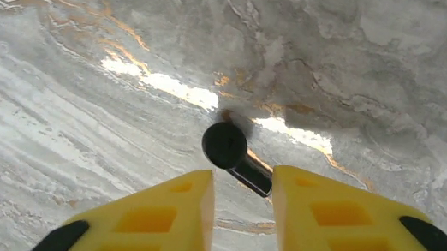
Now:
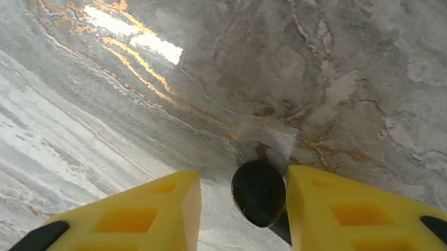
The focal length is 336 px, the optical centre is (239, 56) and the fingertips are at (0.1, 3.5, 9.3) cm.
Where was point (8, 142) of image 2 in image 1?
[33, 139]
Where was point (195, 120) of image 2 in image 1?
[172, 96]
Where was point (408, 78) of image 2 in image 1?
[321, 36]
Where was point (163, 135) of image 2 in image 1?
[150, 113]
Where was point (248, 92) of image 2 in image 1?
[207, 66]
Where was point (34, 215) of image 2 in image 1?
[57, 205]
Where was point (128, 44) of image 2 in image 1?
[115, 41]
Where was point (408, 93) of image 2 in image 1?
[325, 49]
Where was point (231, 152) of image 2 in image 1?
[203, 120]
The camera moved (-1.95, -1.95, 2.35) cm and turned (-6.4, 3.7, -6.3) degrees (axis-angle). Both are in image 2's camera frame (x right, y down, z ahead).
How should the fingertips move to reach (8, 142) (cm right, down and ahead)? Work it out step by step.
Same point in image 1: (33, 139)
Lens distortion: small
Corrected for the turn = (33, 139) rotated by (6.4, -3.7, 6.3) degrees = (0, 78)
Disparity in y = 78 - 142 = -64 px
Pixels from centre = 78 - 56 = 22 px
Depth = (focal length · move down - pixels from centre · move ahead) / disparity = (336 · (-1.95) - 22 · 2.35) / (-64) = (-655.2 - 51.7) / (-64) = -706.9 / (-64) = 11.0 cm
Right of the camera ≈ -7.7 cm
Down from the camera ≈ 2.9 cm
From the fingertips = (right, down, depth) - fingertips = (-7.7, 2.9, 11.0) - (0.1, 3.5, 9.3) = (-7.8, -0.6, 1.7) cm
Between the fingers? no
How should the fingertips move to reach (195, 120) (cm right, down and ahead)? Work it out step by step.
Same point in image 1: (172, 96)
Lens distortion: small
Corrected for the turn = (172, 96) rotated by (6.4, -3.7, 6.3) degrees = (148, 50)
Disparity in y = 50 - 120 = -70 px
Pixels from centre = 50 - 56 = -6 px
Depth = (focal length · move down - pixels from centre · move ahead) / disparity = (336 · (-1.95) - (-6) · 2.35) / (-70) = (-655.2 - (-14.1)) / (-70) = -641.1 / (-70) = 9.2 cm
Right of the camera = (x - centre x) · depth / focal length = (195 - 239) · 9.2 / 336 = -1.2 cm
Down from the camera = (y - centre y) · depth / focal length = (120 - 56) · 9.2 / 336 = 1.8 cm
From the fingertips = (right, down, depth) - fingertips = (-1.2, 1.8, 9.2) - (0.1, 3.5, 9.3) = (-1.3, -1.7, -0.1) cm
Between the fingers? maybe
